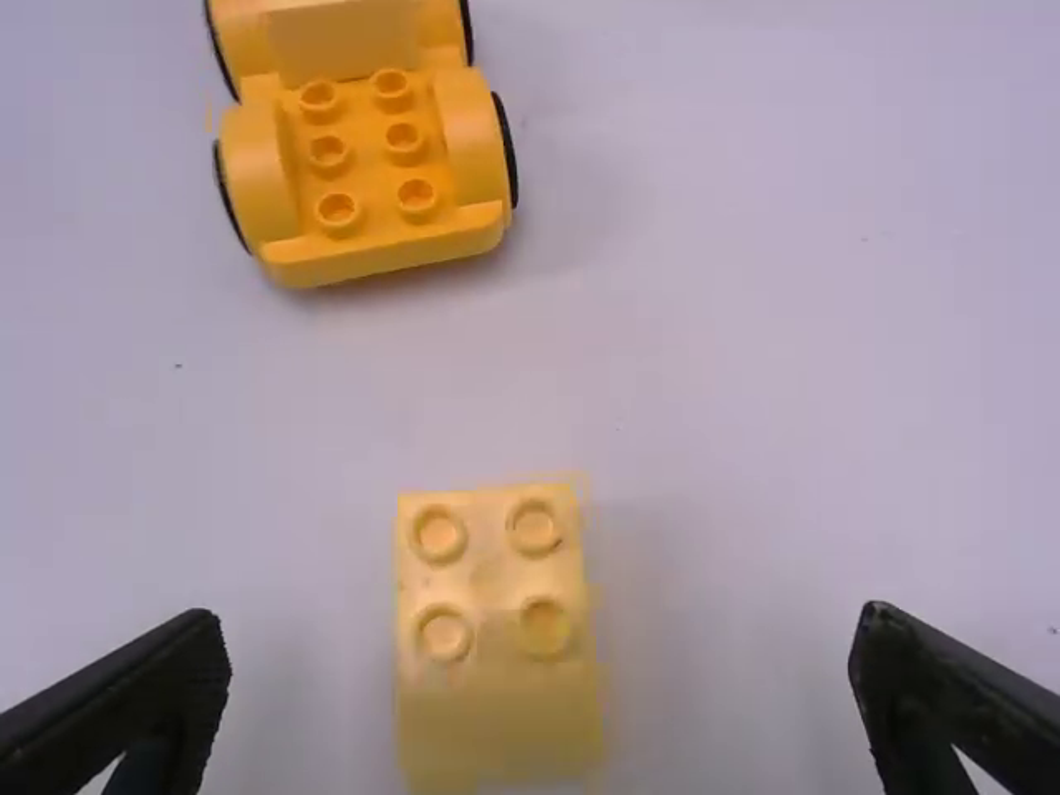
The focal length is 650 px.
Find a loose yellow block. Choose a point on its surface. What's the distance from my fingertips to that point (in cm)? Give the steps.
Where the fingertips would meet: pixel (536, 643), depth: about 9.5 cm
Loose yellow block: pixel (497, 663), depth: about 10.1 cm
Ahead = object depth - fingertip depth = 10.1 - 9.5 = 0.6 cm
Right of the fingertips: about -0.6 cm
Down from the fingertips: about 0.6 cm
Total distance = sqrt(ahead^2 + right^2 + down^2) = sqrt(0.6^2 + (-0.6)^2 + 0.6^2) = 1.0 cm
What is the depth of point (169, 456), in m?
0.14
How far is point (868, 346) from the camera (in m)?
0.15
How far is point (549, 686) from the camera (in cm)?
10.0
